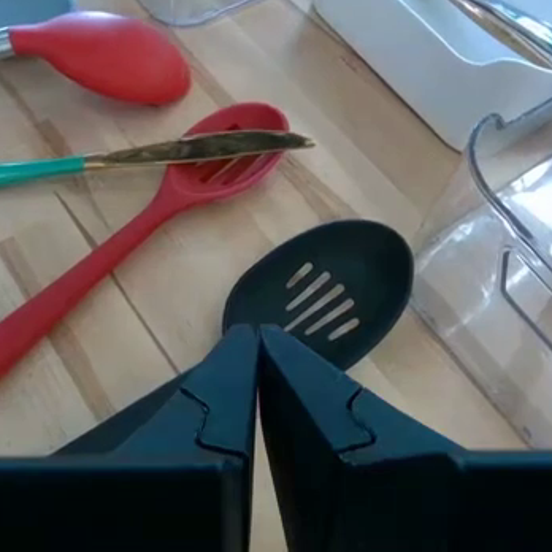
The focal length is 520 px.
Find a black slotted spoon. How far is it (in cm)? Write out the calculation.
Location: (322, 291)
Edges: (255, 264), (404, 309)
Size in the image = √((404 − 255)² + (309 − 264)²) = 156 px
Actual size ≈ 7.7 cm
Depth = focal length × actual size ÷ size in the image = 520 × 7.7 ÷ 156 = 25.7 cm
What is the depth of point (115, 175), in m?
0.308
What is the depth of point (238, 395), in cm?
7.4
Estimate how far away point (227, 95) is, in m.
0.341
